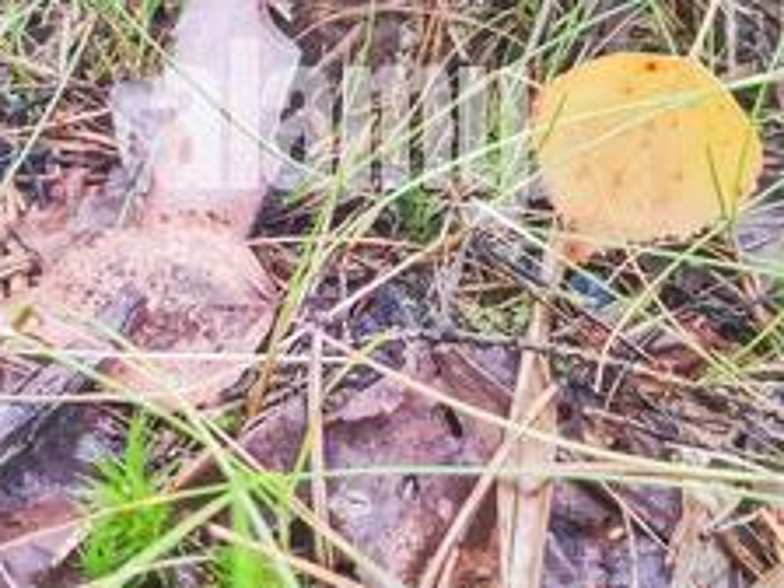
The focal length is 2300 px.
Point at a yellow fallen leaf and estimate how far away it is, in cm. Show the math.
Pixel: (642, 148)
Endpoints: (537, 148), (761, 152)
Apparent span = √((761 - 537)² + (152 - 148)²) = 224 px
Actual span ≈ 4.5 cm
Distance from the camera = focal length · actual span / apparent span = 2300 · 4.5 / 224 = 46.2 cm
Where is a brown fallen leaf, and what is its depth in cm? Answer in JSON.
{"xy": [176, 208], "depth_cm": 47.0}
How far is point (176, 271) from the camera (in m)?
0.453
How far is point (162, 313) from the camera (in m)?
0.446
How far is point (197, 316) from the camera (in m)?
0.445
